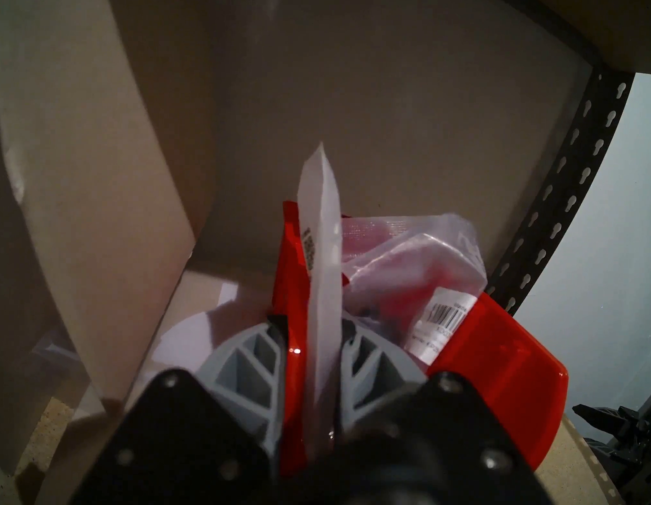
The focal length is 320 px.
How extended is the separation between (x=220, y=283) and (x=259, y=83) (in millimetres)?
199

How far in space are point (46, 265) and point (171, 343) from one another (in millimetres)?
118

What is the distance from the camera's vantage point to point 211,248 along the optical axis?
1.203 feet

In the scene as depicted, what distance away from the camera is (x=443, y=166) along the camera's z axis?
35.6 cm

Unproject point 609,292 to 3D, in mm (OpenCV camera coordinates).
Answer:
(505, 74, 496)

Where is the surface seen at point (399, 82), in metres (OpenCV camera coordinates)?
(0.077, -0.174, 0.307)

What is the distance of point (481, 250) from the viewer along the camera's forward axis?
415 mm

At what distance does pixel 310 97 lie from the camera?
0.999 ft

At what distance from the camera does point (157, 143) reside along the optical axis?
0.420 feet

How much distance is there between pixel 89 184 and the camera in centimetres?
7.7

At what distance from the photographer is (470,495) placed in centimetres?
4.9

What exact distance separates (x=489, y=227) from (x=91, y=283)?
426mm

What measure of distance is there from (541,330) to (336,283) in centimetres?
56.1

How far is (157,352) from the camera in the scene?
0.157 metres

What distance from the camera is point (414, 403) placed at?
0.239 ft

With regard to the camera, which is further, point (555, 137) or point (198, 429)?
point (555, 137)

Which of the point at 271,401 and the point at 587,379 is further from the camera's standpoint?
the point at 587,379

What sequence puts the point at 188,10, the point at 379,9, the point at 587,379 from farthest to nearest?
1. the point at 587,379
2. the point at 379,9
3. the point at 188,10

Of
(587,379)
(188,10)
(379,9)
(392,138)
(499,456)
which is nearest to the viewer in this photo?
(499,456)

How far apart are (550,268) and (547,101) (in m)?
0.246

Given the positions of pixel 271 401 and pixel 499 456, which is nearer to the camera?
pixel 499 456

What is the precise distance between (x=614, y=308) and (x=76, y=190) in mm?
766

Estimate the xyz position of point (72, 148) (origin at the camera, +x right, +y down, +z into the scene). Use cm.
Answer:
(-6.4, -2.6, 6.8)
